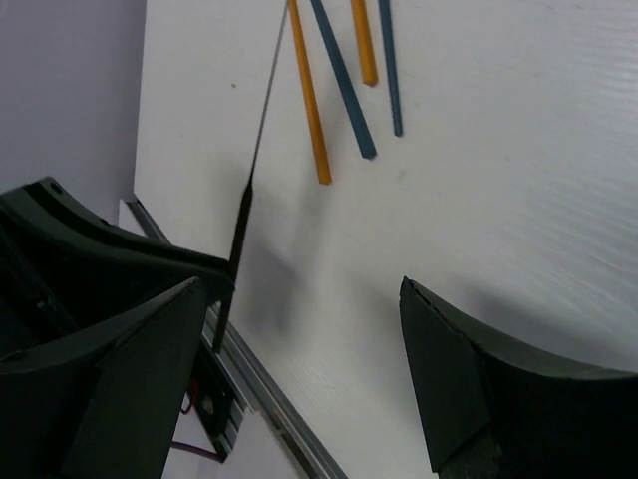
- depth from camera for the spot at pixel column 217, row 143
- 371mm
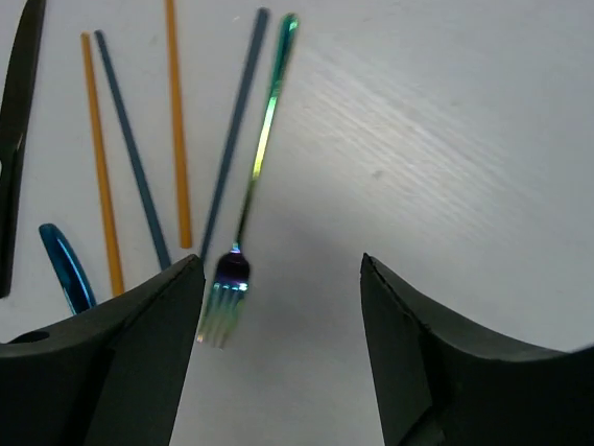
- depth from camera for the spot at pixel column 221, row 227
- 268mm
